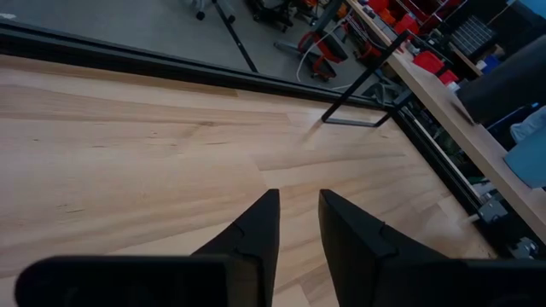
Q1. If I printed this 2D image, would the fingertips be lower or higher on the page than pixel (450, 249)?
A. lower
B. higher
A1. B

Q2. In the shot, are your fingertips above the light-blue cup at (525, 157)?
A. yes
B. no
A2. B

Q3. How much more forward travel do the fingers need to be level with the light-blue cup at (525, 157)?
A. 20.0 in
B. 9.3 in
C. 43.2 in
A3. B

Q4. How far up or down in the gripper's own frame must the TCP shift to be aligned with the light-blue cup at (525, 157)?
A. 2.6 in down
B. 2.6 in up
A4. A

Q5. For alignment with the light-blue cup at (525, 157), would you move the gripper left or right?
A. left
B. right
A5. B

